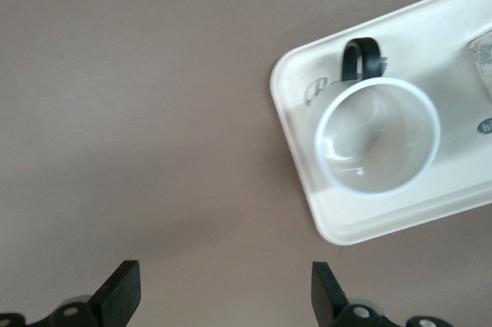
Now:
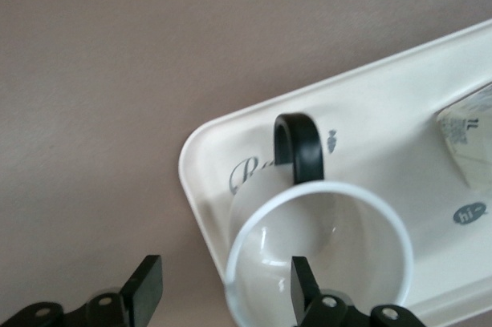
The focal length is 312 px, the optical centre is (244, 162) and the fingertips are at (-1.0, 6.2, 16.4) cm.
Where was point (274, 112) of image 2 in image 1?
[341, 42]
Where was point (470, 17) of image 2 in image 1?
out of view
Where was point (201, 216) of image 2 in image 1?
[286, 120]
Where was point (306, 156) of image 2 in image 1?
[371, 64]
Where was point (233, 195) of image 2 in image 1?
[308, 106]
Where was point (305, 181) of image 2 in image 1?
[369, 80]
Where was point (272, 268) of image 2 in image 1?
[335, 160]
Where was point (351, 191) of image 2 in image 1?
[400, 84]
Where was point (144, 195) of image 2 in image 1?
[244, 105]
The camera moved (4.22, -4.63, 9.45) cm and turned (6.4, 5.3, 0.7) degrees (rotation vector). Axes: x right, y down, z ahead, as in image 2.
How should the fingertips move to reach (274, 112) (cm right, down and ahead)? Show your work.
Same point in image 1: (341, 42)
Lens distortion: small
Without the rotation = (341, 42) rotated by (-6.4, -5.3, -0.7) degrees = (306, 82)
Shift in x = 306 - 274 = 32 px
Pixels from centre = 306 - 244 = 62 px
Depth = (focal length · move right - pixels from centre · move ahead) / shift = (312 · 4.22 - 62 · 9.45) / 32 = (1316.64 - 585.9) / 32 = 730.74 / 32 = 22.8 cm
Right of the camera = (x - centre x) · depth / focal length = (274 - 244) · 22.8 / 312 = 2.2 cm
Down from the camera = (y - centre y) · depth / focal length = (112 - 162) · 22.8 / 312 = -3.7 cm
Offset = (right, down, depth) - fingertips = (2.2, -3.7, 22.8) - (-1.0, 6.2, 16.4) = (3.2, -9.9, 6.4) cm
Between the fingers? no
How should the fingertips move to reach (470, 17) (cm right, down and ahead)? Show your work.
Same point in image 1: out of view, so can't triangulate
Depth by eye ≈ 22.4 cm
Right of the camera ≈ 16.4 cm
Down from the camera ≈ -10.6 cm
Offset = (right, down, depth) - fingertips = (16.4, -10.6, 22.4) - (-1.0, 6.2, 16.4) = (17.4, -16.8, 6.0) cm
Between the fingers? no
